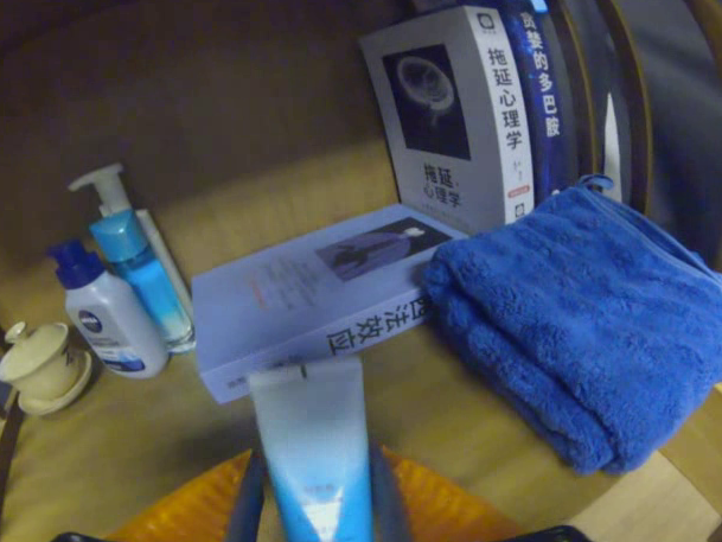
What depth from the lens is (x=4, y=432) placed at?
0.190 m

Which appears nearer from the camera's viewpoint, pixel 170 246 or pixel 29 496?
pixel 29 496

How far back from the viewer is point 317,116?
1.129 ft

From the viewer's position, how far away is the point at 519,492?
5.69 inches

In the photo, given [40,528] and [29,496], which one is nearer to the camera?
[40,528]

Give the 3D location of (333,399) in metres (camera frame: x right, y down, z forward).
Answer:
(-0.009, 0.049, 0.124)

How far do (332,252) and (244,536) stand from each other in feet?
0.919

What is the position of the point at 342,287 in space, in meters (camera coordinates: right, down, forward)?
(-0.014, 0.014, 0.283)

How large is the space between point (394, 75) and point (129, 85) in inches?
8.95

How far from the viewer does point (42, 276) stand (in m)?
0.277

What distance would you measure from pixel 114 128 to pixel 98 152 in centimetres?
2.7

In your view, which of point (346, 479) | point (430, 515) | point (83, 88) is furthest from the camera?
point (83, 88)

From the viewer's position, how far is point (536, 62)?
0.219 metres

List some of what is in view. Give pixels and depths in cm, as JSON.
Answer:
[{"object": "wooden countertop", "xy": [117, 451], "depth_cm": 19.4}, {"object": "blue tube", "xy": [317, 486], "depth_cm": 11.1}, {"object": "flat book", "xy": [307, 303], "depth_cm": 27.1}, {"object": "folded blue towel", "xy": [592, 326], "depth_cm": 16.0}]

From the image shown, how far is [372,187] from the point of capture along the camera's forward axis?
1.320 feet

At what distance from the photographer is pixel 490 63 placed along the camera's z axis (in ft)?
0.699

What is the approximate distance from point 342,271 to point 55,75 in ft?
1.079

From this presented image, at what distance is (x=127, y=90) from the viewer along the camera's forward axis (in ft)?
0.838
